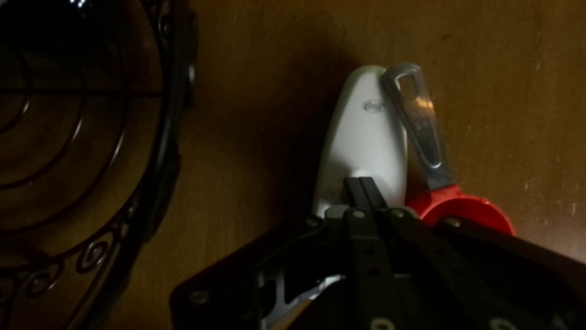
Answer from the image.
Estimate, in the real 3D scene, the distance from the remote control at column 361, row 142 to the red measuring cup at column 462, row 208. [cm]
6.3 cm.

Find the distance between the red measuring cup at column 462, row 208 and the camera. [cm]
17.6 cm.

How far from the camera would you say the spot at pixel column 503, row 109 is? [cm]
19.6 cm.

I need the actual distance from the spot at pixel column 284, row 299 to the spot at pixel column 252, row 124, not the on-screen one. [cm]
11.4 cm.

